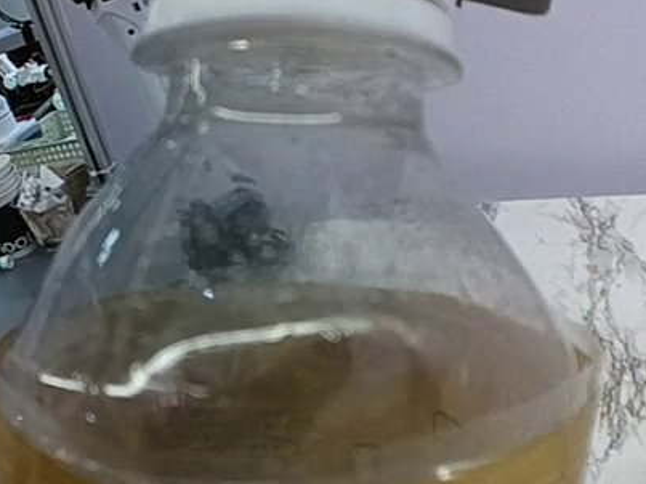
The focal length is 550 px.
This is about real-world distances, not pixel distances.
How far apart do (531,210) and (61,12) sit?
64.7 centimetres

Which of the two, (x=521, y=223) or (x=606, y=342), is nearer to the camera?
(x=606, y=342)

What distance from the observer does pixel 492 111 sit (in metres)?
0.650

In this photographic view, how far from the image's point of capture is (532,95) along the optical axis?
2.071ft

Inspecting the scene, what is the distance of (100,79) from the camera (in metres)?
0.685

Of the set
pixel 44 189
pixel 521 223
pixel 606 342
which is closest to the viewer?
pixel 606 342

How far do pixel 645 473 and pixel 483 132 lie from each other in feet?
1.465

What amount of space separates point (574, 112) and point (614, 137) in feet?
0.222

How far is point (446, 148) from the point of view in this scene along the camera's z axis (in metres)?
0.684

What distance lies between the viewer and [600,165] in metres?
0.669

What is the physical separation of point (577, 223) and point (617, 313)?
0.503 feet

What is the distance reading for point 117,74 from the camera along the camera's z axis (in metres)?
0.679

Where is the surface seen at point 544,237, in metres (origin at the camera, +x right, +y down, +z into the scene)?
(0.250, -0.006, 0.593)

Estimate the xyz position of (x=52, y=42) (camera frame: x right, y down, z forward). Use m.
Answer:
(-0.355, -0.273, 0.646)

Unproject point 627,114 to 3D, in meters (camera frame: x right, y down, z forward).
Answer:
(0.391, -0.162, 0.624)

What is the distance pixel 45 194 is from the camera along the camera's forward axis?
0.686 meters

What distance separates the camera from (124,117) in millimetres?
716

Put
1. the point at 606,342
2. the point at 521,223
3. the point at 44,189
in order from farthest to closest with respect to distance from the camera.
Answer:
the point at 44,189
the point at 521,223
the point at 606,342

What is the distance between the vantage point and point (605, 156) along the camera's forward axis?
0.660 m

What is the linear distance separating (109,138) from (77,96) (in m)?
0.077

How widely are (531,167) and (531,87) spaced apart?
0.354ft
